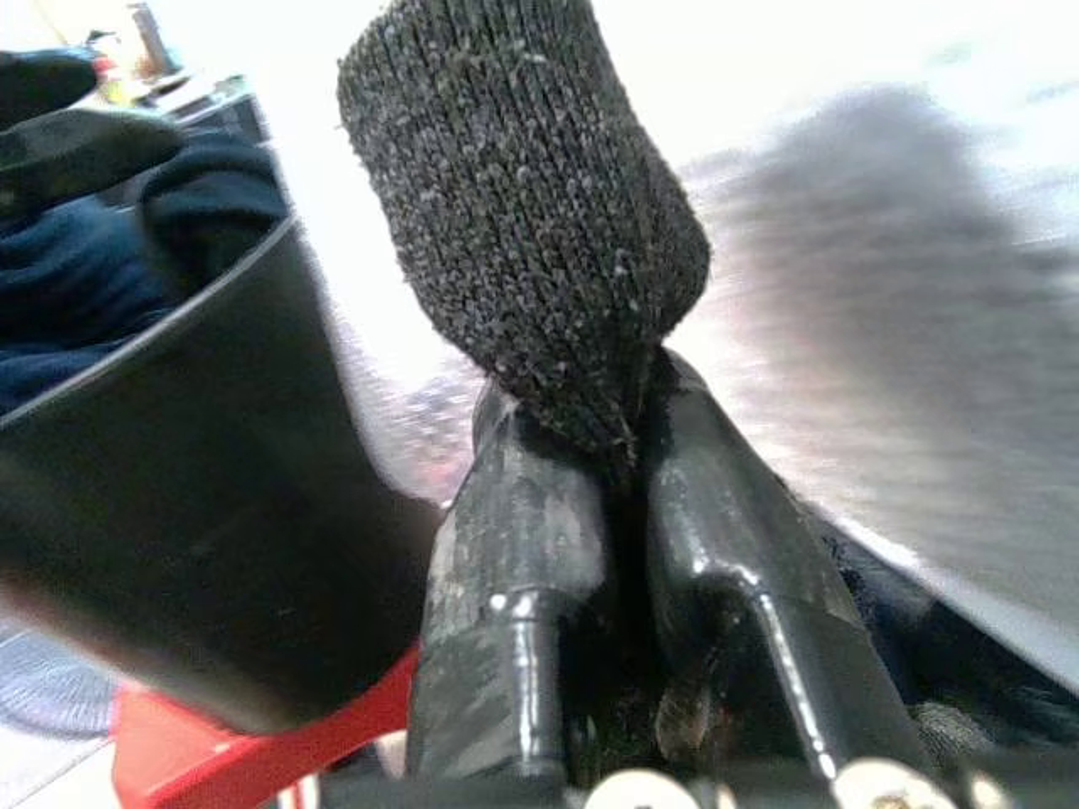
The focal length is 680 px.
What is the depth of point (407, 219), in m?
0.063
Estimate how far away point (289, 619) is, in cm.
35.6
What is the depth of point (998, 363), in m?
0.106
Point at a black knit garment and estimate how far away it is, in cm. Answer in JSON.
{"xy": [548, 236], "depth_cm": 6.0}
